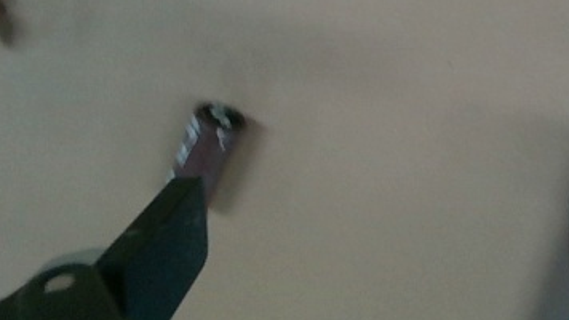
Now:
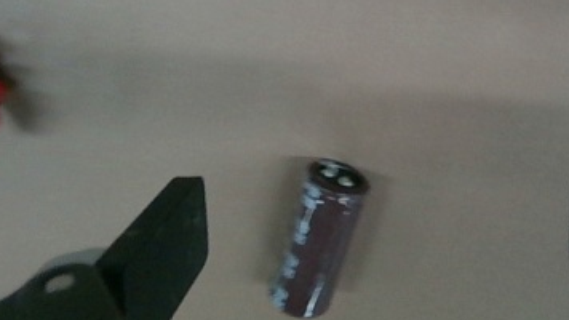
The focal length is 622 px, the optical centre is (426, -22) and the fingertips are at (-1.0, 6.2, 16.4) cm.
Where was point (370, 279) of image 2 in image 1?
[239, 205]
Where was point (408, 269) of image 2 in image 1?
[275, 206]
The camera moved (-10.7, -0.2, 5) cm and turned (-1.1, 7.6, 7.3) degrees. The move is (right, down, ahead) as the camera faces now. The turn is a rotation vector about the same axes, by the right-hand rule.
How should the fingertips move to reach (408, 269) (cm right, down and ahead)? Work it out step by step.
Same point in image 1: (275, 206)
Lens distortion: small
Without the rotation = (275, 206) rotated by (1.1, -7.6, -7.3) degrees = (217, 224)
Disparity in x = 217 - 408 = -191 px
Pixels from centre = 217 - 426 = -209 px
Depth = (focal length * move right - pixels from centre * move ahead) / disparity = (622 * (-10.7) - (-209) * 5) / (-191) = (-6655.4 - (-1045)) / (-191) = -5610.4 / (-191) = 29.4 cm
Right of the camera ≈ -0.9 cm
Down from the camera ≈ 13.9 cm
From the fingertips = (right, down, depth) - fingertips = (-0.9, 13.9, 29.4) - (-1.0, 6.2, 16.4) = (0.1, 7.7, 13.0) cm
Is that point where the fingertips would close? no
